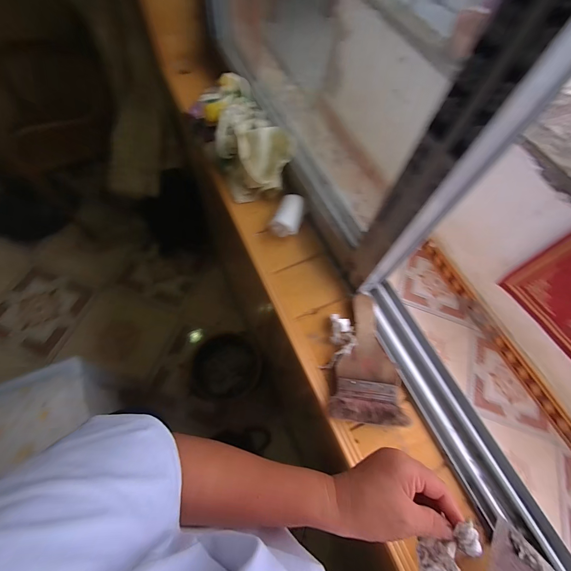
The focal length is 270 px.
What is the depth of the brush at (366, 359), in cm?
41.6
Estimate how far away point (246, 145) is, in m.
0.522
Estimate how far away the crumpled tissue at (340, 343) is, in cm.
43.3
